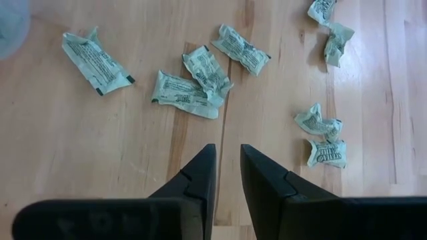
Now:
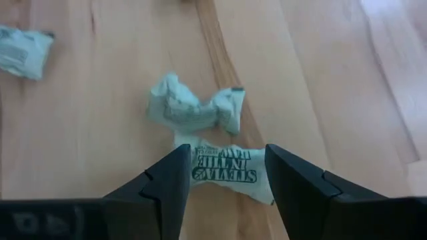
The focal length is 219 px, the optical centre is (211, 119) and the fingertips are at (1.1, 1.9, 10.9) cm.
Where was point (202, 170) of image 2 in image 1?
[321, 156]
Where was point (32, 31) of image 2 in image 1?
[261, 51]
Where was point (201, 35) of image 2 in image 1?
[325, 84]
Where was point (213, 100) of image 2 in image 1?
[333, 123]
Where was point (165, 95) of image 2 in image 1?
[314, 113]
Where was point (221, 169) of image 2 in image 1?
[329, 154]
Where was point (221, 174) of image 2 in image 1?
[329, 157]
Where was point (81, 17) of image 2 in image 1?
[275, 49]
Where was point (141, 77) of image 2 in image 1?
[295, 97]
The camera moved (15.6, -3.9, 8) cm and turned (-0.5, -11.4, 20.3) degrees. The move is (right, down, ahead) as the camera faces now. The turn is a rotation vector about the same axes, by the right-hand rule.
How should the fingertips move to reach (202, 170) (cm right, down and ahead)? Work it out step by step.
Match in image 1: (321, 156)
Lens distortion: small
Corrected for the turn = (321, 156) rotated by (0.5, 11.4, -20.3) degrees = (389, 105)
Disparity in x = 389 - 202 = 187 px
Pixels from centre = 389 - 211 = 178 px
Depth = (focal length · move right - pixels from centre · move ahead) / disparity = (219 · 15.6 - 178 · 8) / 187 = (3416.4 - 1424) / 187 = 1992.4 / 187 = 10.7 cm
Right of the camera = (x - centre x) · depth / focal length = (202 - 211) · 10.7 / 219 = -0.4 cm
Down from the camera = (y - centre y) · depth / focal length = (170 - 119) · 10.7 / 219 = 2.5 cm
Offset = (right, down, depth) - fingertips = (-0.4, 2.5, 10.7) - (1.1, 1.9, 10.9) = (-1.5, 0.6, -0.2) cm
Is that point where the fingertips would close? yes
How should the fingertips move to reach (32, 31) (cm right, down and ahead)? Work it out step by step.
Match in image 1: (261, 51)
Lens distortion: small
Corrected for the turn = (261, 51) rotated by (0.5, 11.4, -20.3) degrees = (279, 23)
Disparity in x = 279 - 32 = 247 px
Pixels from centre = 279 - 211 = 68 px
Depth = (focal length · move right - pixels from centre · move ahead) / disparity = (219 · 15.6 - 68 · 8) / 247 = (3416.4 - 544) / 247 = 2872.4 / 247 = 11.6 cm
Right of the camera = (x - centre x) · depth / focal length = (32 - 211) · 11.6 / 219 = -9.5 cm
Down from the camera = (y - centre y) · depth / focal length = (31 - 119) · 11.6 / 219 = -4.7 cm
Offset = (right, down, depth) - fingertips = (-9.5, -4.7, 11.6) - (1.1, 1.9, 10.9) = (-10.6, -6.6, 0.7) cm
Is that point where the fingertips would close? no
